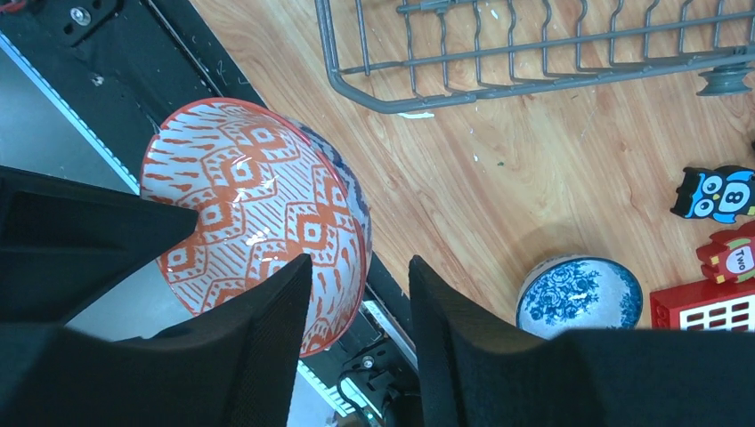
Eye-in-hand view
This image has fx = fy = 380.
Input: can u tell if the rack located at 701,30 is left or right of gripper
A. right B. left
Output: A
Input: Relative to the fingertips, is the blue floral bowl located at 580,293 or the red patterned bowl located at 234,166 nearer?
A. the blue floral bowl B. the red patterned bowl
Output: B
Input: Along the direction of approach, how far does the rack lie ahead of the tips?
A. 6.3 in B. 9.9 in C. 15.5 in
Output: B
